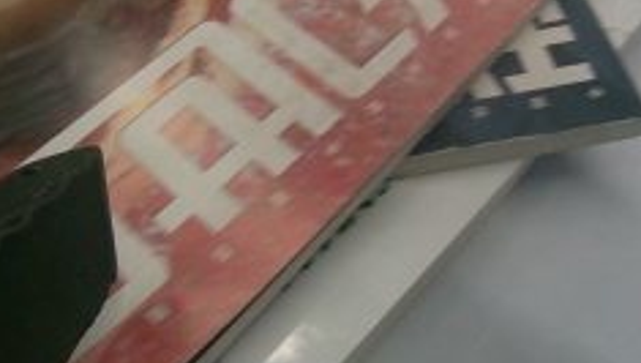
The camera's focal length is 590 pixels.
depth to the dark blue magazine at (549,83):
5.0 inches
farther one between the point at (115,331) and the point at (45,80):
The point at (45,80)
the point at (388,28) depth:
5.1 inches
